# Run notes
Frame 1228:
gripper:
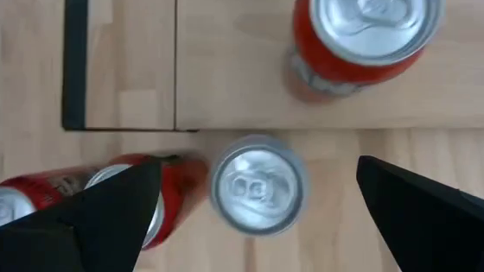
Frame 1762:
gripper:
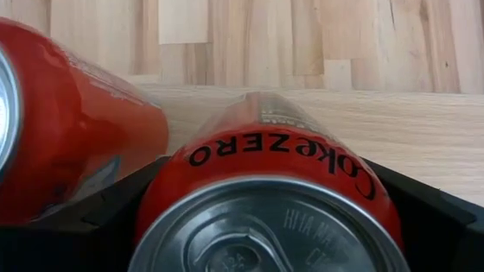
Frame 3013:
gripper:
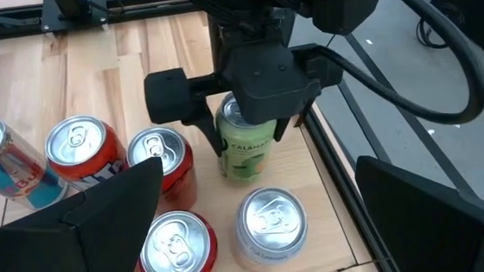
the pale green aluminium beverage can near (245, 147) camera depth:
30 cm.
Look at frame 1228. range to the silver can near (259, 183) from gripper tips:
6 cm.
